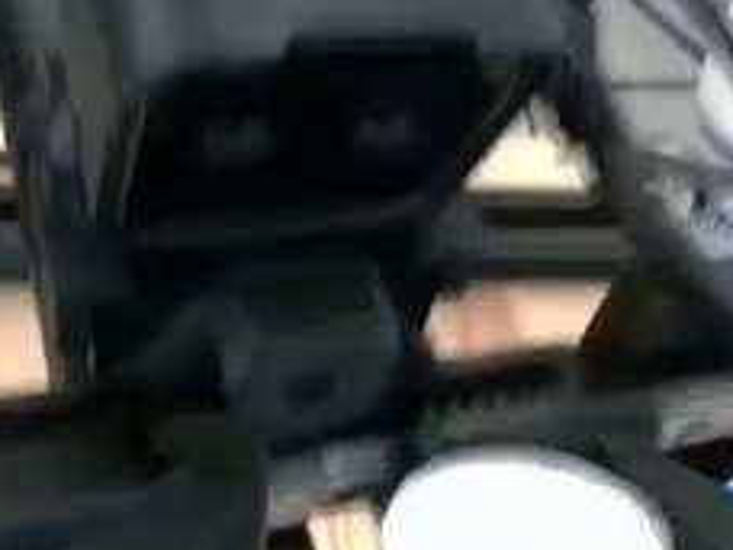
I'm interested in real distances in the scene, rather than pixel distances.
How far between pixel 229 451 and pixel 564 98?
56 millimetres

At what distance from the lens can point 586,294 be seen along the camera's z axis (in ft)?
1.902

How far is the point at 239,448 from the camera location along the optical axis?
0.330 feet

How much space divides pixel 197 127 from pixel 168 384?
0.047 metres

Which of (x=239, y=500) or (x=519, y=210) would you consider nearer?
(x=239, y=500)

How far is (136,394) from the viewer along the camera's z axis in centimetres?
14.0

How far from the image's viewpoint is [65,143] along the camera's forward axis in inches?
5.71

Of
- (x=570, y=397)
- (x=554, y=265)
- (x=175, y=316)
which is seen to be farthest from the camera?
(x=554, y=265)

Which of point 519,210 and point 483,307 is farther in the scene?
point 519,210

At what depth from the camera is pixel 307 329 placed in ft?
0.451

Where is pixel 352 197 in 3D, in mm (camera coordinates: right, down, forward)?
(-2, -10, 136)

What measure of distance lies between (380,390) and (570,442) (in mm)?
31

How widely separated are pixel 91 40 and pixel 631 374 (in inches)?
4.07

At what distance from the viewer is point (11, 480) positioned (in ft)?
0.407

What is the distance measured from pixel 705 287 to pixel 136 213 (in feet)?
0.262

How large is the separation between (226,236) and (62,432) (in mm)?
33

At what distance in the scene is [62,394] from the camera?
0.136 m

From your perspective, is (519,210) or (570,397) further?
(519,210)

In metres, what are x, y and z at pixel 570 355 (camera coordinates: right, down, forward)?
(0.033, 0.013, 0.173)

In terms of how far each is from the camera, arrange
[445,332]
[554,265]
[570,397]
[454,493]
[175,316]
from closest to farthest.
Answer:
[454,493], [175,316], [570,397], [445,332], [554,265]

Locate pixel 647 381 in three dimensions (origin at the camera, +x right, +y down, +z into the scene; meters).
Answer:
(0.045, 0.017, 0.171)

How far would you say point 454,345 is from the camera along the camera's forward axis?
0.524m

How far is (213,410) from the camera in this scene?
0.462ft
